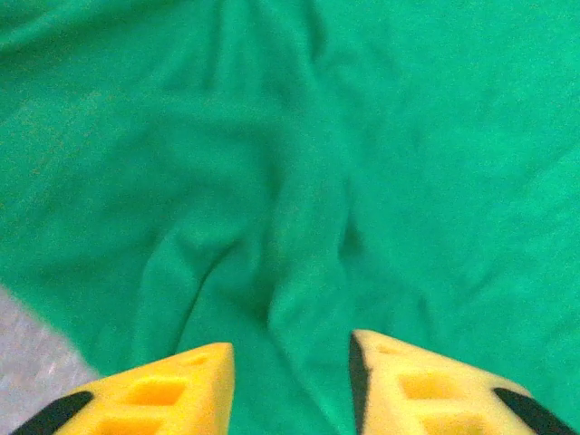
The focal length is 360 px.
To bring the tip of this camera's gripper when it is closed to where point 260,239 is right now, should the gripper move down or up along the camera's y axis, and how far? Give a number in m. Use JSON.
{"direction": "up", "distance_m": 0.024}

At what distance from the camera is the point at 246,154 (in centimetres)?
17.4

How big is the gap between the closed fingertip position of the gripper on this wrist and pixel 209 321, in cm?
8.9

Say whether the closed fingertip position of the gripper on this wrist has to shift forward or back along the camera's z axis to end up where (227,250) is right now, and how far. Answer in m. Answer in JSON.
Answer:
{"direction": "forward", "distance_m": 0.080}

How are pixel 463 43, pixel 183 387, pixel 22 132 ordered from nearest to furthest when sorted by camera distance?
pixel 183 387, pixel 22 132, pixel 463 43

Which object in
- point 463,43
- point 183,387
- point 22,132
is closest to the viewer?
point 183,387

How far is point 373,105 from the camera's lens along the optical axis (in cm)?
18.5

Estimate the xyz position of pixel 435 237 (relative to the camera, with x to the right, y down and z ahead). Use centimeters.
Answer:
(8.1, 1.0, 19.1)

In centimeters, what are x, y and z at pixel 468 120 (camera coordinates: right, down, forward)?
(10.1, -5.3, 19.4)

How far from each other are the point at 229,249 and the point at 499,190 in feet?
0.50

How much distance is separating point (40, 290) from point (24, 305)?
1.1 cm

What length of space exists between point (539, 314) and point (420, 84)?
0.15 metres

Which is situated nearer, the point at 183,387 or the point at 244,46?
the point at 183,387

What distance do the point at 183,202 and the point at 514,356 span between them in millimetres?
200

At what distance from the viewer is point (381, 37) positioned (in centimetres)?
18.5

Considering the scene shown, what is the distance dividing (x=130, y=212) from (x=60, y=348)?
7.2 centimetres

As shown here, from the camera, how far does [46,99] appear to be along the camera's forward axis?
16.1 centimetres

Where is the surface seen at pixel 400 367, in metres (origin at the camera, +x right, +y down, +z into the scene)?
(0.023, 0.030, 0.071)

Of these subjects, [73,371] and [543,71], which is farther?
[543,71]

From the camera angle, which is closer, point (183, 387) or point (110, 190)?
point (183, 387)

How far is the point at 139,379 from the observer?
71 millimetres

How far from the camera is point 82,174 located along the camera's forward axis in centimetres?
16.3

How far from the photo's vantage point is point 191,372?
73 mm

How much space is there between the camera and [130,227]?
16.7 cm

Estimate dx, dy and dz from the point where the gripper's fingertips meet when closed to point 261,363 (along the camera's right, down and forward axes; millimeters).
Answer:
(-13, 38, 83)

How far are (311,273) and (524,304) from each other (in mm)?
126

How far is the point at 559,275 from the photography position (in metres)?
0.20
